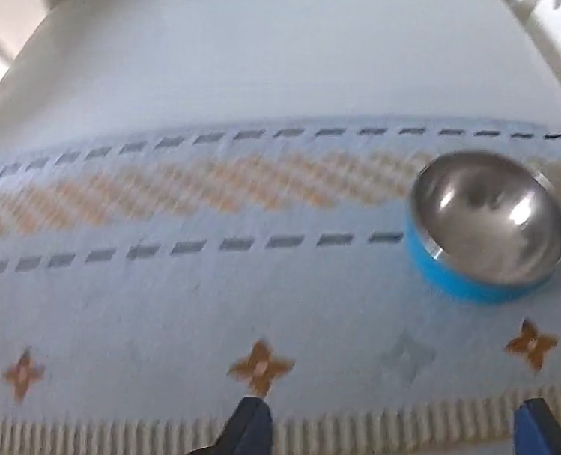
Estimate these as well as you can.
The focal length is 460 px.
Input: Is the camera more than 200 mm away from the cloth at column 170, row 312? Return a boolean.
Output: True
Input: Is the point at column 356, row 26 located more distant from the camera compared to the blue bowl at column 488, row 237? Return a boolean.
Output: True
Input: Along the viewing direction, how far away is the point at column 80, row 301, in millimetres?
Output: 347 mm
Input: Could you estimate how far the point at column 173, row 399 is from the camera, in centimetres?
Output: 29.6 cm
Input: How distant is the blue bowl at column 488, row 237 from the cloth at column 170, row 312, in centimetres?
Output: 24.5 cm
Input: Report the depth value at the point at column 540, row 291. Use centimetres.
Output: 31.7 cm
